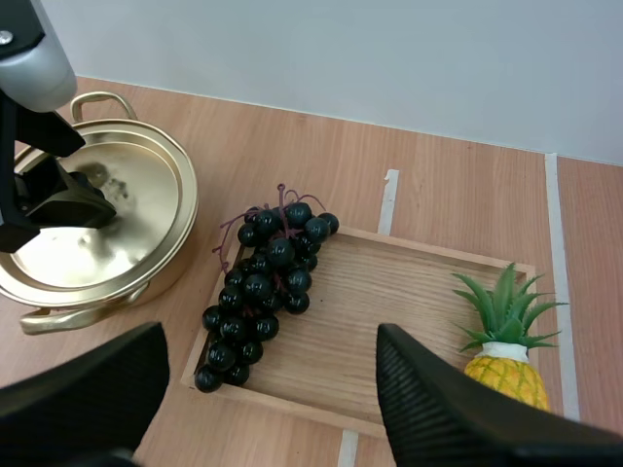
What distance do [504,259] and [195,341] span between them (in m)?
0.28

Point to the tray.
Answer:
(360, 311)

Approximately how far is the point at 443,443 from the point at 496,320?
0.741 ft

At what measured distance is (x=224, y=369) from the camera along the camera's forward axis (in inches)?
10.34

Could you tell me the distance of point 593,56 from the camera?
11.91 inches

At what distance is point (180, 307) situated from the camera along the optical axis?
332 mm

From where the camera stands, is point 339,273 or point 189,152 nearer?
point 339,273

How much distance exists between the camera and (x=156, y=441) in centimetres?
28.4

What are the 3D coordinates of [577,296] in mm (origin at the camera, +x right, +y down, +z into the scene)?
(235, 53, 333)

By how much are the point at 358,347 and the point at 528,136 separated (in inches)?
11.18

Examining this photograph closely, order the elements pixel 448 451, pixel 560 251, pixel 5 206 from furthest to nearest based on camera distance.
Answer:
1. pixel 560 251
2. pixel 5 206
3. pixel 448 451

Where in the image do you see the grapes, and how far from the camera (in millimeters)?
(264, 293), 275 millimeters

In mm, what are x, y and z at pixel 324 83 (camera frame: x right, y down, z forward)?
(11, -160, 391)

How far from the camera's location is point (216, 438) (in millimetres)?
285

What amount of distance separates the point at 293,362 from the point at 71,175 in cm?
21.8

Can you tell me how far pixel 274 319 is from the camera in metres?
0.28

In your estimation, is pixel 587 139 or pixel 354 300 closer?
pixel 354 300

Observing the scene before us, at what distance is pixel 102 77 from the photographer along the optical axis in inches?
18.05

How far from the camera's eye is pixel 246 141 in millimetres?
416
